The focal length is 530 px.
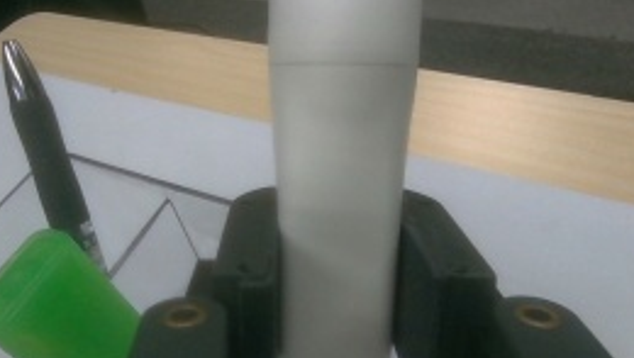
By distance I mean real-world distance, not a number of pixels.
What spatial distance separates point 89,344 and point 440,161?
20.8 centimetres

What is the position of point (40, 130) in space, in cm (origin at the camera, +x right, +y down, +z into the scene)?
(-7.7, -1.4, 14.3)

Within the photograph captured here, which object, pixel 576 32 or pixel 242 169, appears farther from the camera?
pixel 576 32

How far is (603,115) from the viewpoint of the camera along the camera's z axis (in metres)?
0.319

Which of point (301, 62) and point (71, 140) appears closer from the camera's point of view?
point (301, 62)

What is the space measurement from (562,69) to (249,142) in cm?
130.3

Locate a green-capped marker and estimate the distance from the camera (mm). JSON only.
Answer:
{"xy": [54, 308], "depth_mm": 102}

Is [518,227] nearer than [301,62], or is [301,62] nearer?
[301,62]

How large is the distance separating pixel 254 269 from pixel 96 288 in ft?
0.173

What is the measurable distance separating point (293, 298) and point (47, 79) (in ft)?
1.160

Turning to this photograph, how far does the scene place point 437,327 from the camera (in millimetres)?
72

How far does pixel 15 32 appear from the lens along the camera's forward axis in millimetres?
460

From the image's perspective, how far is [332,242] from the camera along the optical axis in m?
0.082

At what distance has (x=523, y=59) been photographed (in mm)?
1438

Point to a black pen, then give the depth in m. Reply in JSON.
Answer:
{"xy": [47, 154], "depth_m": 0.145}

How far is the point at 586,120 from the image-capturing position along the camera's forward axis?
1.042ft

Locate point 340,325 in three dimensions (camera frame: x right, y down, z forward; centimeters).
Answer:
(0.4, 2.3, 8.4)

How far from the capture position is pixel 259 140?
30.4 cm

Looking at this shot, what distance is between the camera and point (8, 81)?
0.140 meters

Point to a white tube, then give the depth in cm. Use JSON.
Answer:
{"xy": [347, 147], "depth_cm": 7.9}
